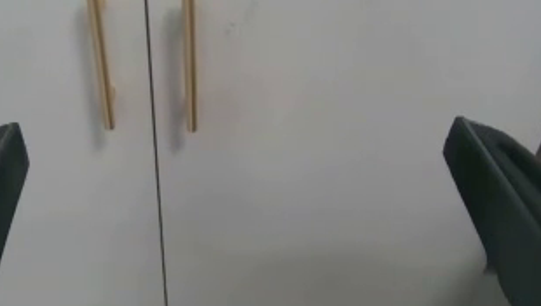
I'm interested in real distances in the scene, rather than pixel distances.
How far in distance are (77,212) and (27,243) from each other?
0.088m

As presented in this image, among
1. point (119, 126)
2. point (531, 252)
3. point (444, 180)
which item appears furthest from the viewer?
point (444, 180)

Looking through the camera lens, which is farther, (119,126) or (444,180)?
(444,180)

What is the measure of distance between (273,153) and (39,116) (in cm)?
24.6

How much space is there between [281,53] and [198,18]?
8.6cm

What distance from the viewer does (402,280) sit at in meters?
0.764

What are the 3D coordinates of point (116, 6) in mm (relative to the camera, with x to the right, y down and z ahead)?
(-138, -130, 494)

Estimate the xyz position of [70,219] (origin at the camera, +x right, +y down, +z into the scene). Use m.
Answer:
(-0.237, 0.078, 0.647)

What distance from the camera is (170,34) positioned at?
1.700 ft

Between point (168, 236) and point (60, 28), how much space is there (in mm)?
287

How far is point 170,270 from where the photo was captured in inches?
28.26

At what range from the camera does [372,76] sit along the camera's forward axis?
56.9 cm

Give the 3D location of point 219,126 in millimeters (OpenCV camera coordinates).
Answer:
(-55, -27, 587)

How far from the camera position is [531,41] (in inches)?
22.13

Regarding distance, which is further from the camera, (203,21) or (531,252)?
(203,21)

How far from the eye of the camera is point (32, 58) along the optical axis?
20.28 inches

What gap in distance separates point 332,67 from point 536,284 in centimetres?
46.8

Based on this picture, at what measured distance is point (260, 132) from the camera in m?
0.596

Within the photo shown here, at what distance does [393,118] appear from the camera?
0.601 metres

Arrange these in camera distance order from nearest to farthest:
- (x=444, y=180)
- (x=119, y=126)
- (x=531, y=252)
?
(x=531, y=252) → (x=119, y=126) → (x=444, y=180)

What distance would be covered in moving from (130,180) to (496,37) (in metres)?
0.392

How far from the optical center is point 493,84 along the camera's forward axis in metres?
0.589
